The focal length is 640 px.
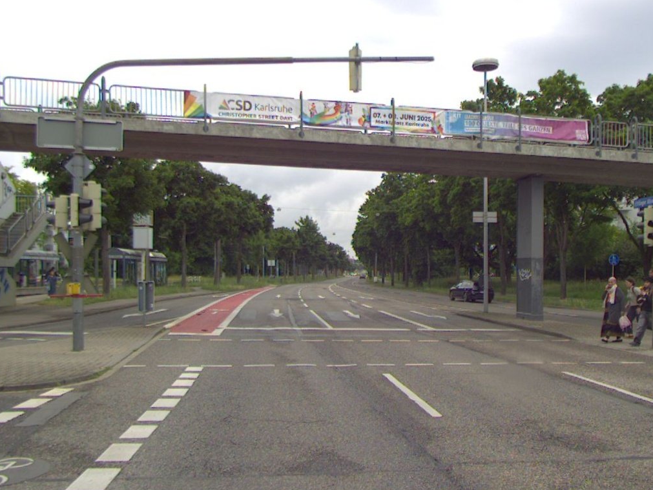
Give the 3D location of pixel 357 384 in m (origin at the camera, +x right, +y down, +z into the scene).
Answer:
(0.42, 1.80, 8.41)

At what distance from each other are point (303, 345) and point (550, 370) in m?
4.86

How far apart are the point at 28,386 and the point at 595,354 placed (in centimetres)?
963

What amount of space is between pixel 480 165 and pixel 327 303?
406 inches

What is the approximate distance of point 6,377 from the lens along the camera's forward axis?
8.26m

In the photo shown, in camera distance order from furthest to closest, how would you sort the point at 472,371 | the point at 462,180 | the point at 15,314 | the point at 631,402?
1. the point at 462,180
2. the point at 15,314
3. the point at 472,371
4. the point at 631,402

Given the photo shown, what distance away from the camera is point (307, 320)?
19044 mm

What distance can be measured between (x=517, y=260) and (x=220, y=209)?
97.4 feet

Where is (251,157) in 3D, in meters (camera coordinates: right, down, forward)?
(-2.46, -2.77, 21.41)

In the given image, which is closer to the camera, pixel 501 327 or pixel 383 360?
pixel 383 360

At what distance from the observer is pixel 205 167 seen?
48.8 meters

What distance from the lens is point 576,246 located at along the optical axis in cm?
5410

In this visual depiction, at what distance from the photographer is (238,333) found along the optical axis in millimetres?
14618

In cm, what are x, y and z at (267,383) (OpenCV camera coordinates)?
(-78, 175, 834)

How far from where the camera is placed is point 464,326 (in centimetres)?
1797

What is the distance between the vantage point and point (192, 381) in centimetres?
843

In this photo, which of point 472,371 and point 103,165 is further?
point 103,165

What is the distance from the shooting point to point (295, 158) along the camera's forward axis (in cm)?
2117

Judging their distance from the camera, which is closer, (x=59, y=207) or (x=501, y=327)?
(x=59, y=207)

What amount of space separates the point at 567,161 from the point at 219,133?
38.5 feet

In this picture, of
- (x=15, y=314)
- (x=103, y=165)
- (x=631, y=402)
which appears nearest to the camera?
(x=631, y=402)

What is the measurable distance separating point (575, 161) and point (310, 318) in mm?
10592

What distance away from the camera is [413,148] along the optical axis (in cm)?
2074
